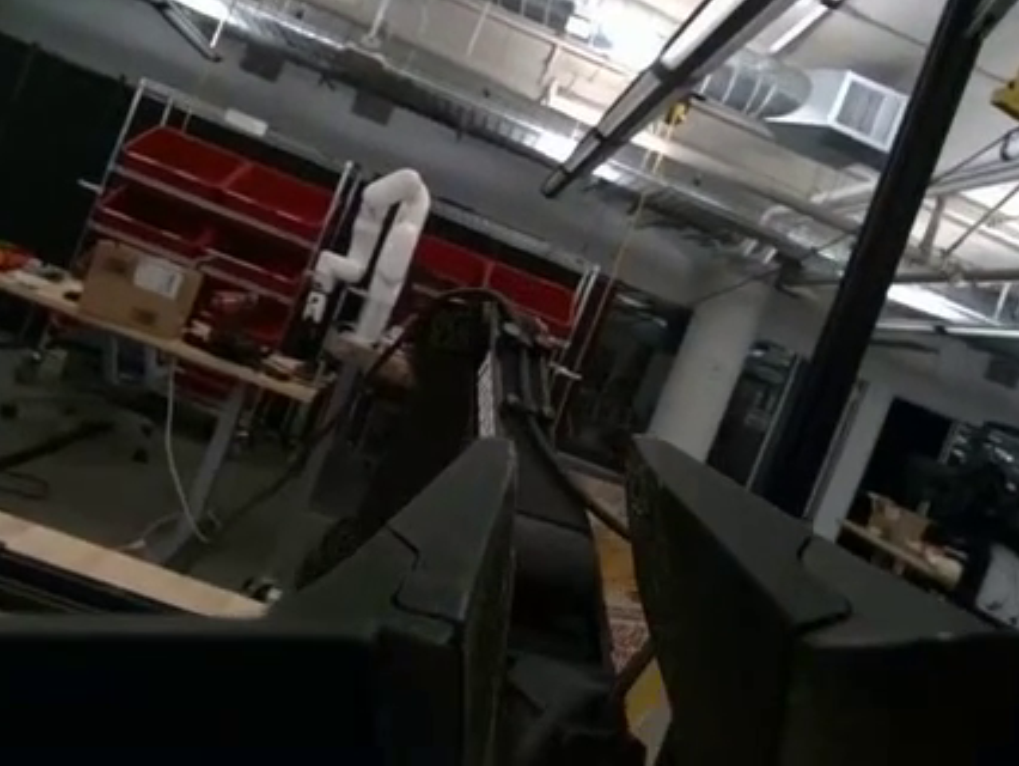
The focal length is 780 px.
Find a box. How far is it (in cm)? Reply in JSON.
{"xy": [137, 286], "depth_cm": 270.4}
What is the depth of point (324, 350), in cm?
289.0
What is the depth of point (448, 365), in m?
0.595
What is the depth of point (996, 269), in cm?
428.0
